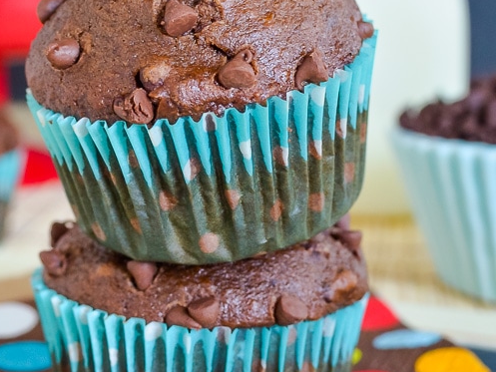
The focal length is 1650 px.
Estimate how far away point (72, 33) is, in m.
0.347
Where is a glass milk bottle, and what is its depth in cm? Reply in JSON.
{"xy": [396, 2], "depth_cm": 55.2}
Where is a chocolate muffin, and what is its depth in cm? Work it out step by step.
Pixel: (206, 94)
Endpoints: (35, 115), (370, 73)
Apparent span = √((370 − 35)² + (115 − 73)²) = 338 px
Physical span ≈ 7.0 cm
Depth = focal length × physical span ÷ apparent span = 1650 × 7.0 ÷ 338 = 34.2 cm
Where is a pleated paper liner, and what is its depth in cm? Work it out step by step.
Pixel: (217, 172)
Endpoints: (70, 195), (363, 148)
Apparent span = √((363 − 70)² + (195 − 148)²) = 297 px
Physical span ≈ 6.2 cm
Depth = focal length × physical span ÷ apparent span = 1650 × 6.2 ÷ 297 = 34.4 cm
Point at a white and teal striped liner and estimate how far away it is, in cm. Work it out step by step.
Pixel: (228, 131)
Endpoints: (54, 155), (368, 104)
Apparent span = √((368 − 54)² + (155 − 104)²) = 318 px
Physical span ≈ 6.5 cm
Depth = focal length × physical span ÷ apparent span = 1650 × 6.5 ÷ 318 = 33.7 cm
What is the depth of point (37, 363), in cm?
41.0
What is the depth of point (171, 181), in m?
0.339
